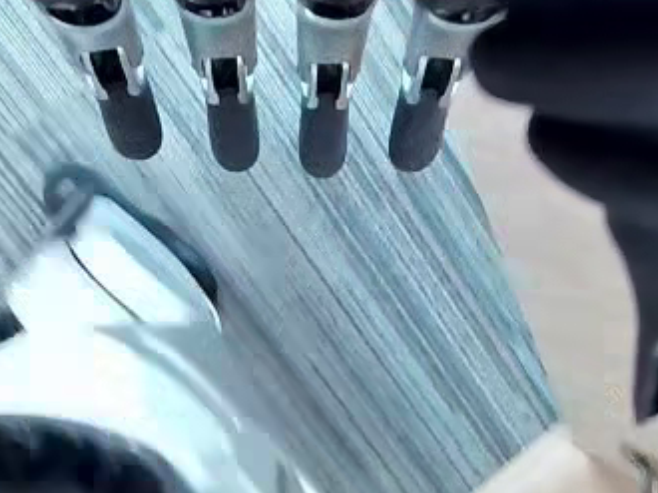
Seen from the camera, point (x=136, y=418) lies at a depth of 12.7 centimetres.
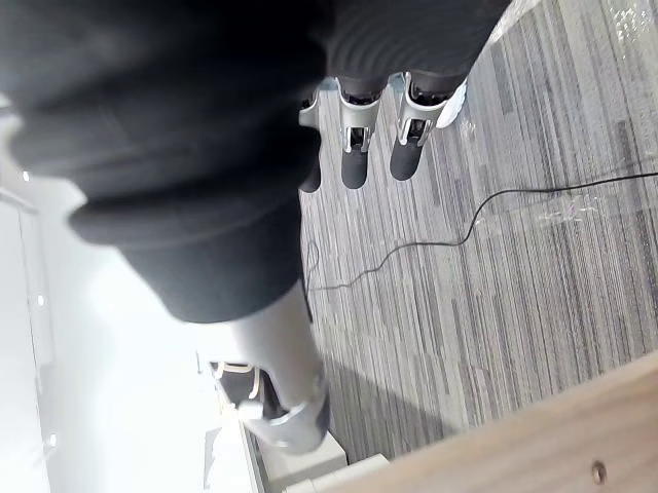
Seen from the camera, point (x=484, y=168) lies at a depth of 87.6 centimetres.
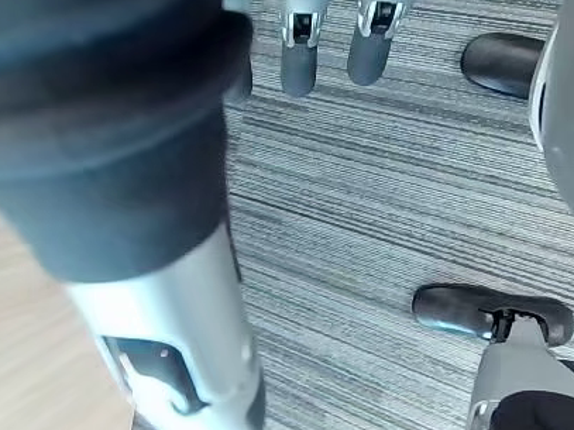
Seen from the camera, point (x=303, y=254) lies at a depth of 68.6 centimetres.
